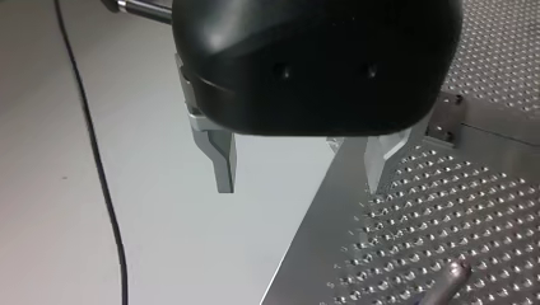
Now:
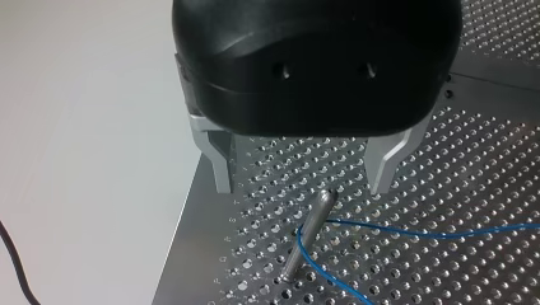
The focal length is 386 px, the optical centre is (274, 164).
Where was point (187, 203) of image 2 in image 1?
[294, 241]
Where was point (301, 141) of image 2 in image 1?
[420, 198]
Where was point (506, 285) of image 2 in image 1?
out of view
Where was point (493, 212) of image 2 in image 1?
out of view
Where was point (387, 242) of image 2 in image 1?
out of view
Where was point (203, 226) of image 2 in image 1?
[306, 267]
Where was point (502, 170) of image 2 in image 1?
out of view
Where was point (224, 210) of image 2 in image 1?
[330, 255]
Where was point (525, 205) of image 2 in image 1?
out of view
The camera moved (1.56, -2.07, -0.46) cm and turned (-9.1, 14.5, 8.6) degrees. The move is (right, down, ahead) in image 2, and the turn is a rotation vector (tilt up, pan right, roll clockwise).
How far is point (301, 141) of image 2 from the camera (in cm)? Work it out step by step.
Same point in image 1: (420, 198)
Lens distortion: small
Without the rotation = (420, 198) rotated by (9.1, -14.5, -8.6) degrees = (315, 122)
Disparity in y = 122 - 141 = -19 px
Pixels from centre = 122 - 164 = -42 px
Depth = (focal length * move down - pixels from centre * move ahead) / disparity = (386 * (-2.07) - (-42) * (-0.46)) / (-19) = (-799.02 - 19.32) / (-19) = -818.34 / (-19) = 43.1 cm
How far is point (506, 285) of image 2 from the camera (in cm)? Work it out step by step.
Same point in image 1: out of view, so can't triangulate
Depth by eye ≈ 38.2 cm
